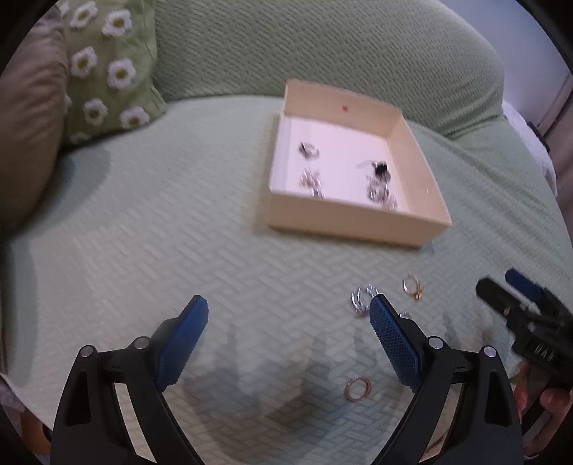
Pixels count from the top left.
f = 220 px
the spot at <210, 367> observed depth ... 5.2 inches.
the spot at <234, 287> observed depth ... 6.5 inches.
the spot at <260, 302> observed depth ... 6.4 inches.
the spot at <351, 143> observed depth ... 10.7 inches.
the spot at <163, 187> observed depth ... 7.8 inches.
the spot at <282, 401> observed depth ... 5.0 inches.
